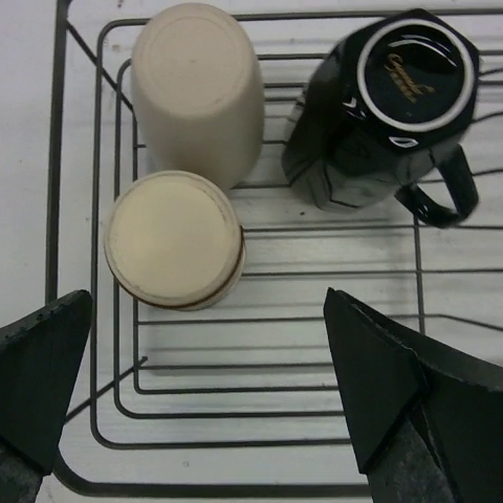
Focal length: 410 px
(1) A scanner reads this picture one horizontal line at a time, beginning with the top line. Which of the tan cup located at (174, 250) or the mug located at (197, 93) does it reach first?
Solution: the mug
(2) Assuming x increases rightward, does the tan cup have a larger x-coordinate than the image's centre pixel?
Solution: no
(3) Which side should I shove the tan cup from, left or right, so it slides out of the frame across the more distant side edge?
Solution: left
